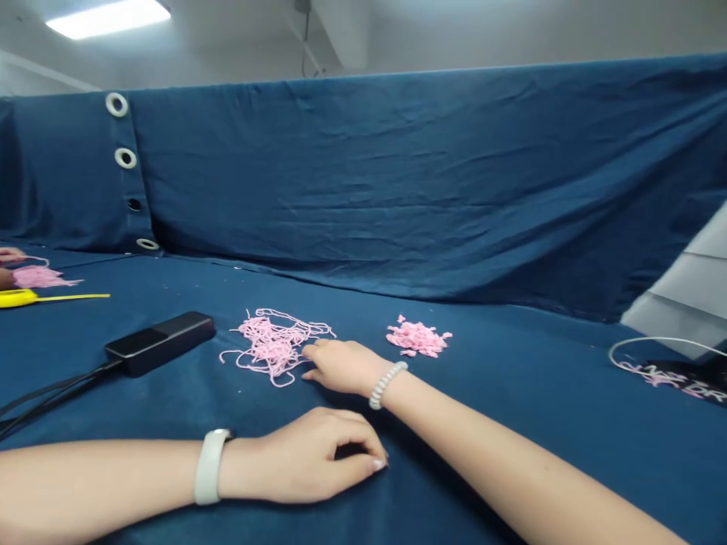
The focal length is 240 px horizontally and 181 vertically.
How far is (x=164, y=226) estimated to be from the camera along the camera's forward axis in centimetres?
75.5

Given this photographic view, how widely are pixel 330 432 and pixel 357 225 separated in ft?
1.929

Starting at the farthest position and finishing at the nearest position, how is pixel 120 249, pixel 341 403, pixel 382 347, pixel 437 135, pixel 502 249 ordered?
pixel 120 249, pixel 502 249, pixel 437 135, pixel 382 347, pixel 341 403

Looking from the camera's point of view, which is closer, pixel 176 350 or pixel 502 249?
pixel 176 350

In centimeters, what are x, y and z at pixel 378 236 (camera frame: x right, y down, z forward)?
(4.0, -13.4, 67.8)

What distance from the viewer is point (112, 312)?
413mm

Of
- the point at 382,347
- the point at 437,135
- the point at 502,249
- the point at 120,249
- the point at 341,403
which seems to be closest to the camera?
the point at 341,403

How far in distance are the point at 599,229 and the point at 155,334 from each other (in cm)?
91.7

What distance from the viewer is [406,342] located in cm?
44.7

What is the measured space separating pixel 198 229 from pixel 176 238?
0.404 feet

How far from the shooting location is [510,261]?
65.8 centimetres

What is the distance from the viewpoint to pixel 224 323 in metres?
0.434

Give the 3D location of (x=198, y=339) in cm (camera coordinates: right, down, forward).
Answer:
(-26.6, 14.5, 35.3)

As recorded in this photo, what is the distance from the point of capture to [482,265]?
657 mm

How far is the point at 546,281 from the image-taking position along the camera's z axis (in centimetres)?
70.8

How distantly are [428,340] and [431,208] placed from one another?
0.420m

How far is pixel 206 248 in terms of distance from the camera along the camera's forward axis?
78.0 centimetres

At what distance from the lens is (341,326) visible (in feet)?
1.611

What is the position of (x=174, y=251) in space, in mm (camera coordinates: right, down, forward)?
(-718, -108, 816)

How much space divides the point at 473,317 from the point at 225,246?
792mm

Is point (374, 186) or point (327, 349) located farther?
point (374, 186)

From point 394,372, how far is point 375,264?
0.496 meters

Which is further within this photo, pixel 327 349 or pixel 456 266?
pixel 456 266
